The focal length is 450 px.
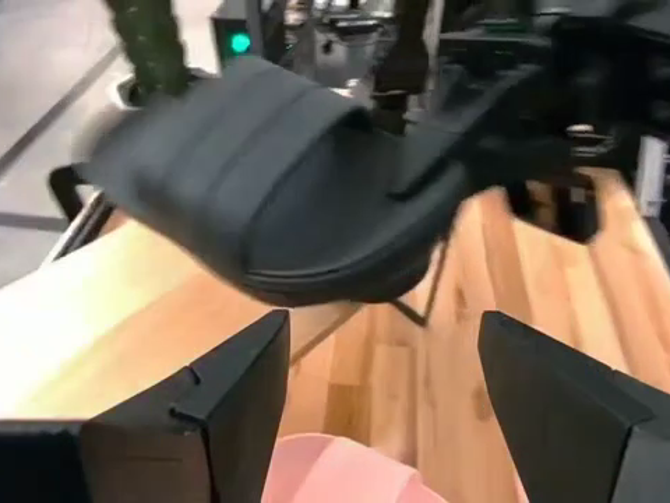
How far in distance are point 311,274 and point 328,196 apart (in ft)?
0.112

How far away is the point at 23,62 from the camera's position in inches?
110.34

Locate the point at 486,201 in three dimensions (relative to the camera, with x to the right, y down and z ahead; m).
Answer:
(0.220, -0.072, 0.646)

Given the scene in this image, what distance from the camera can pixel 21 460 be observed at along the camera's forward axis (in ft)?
0.117

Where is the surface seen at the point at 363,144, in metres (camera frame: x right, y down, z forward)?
(0.013, -0.046, 0.195)

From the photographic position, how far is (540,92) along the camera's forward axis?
19.0cm

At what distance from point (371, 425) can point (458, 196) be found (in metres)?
0.310

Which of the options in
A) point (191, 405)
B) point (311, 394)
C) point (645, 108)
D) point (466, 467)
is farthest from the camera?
point (311, 394)

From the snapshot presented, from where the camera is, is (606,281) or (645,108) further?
(606,281)

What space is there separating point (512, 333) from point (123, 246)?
36.3cm

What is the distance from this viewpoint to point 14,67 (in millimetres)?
2746

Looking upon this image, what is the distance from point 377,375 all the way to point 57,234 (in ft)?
5.880

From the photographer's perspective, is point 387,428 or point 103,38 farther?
point 103,38

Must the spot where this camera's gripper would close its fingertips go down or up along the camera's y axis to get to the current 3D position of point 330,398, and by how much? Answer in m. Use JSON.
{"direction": "down", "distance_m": 0.125}

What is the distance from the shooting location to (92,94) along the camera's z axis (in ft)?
8.442

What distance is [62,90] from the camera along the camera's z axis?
2587mm

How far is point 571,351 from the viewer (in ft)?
0.266

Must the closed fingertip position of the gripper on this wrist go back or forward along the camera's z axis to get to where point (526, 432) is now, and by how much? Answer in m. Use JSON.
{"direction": "back", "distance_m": 0.027}

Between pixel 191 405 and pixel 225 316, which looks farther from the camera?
pixel 225 316

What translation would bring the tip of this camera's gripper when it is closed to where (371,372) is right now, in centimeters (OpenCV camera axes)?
(2.4, 10.5, 35.7)

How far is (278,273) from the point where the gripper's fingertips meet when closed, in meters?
0.072

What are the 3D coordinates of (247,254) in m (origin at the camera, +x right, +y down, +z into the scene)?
(-0.032, 0.001, 0.170)

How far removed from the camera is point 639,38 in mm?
171

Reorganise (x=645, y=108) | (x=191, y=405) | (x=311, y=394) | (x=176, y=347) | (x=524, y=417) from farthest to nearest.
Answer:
1. (x=311, y=394)
2. (x=176, y=347)
3. (x=645, y=108)
4. (x=524, y=417)
5. (x=191, y=405)

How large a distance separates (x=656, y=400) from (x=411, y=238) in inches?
4.54

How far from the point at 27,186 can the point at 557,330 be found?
7.348ft

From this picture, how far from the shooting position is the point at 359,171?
0.624ft
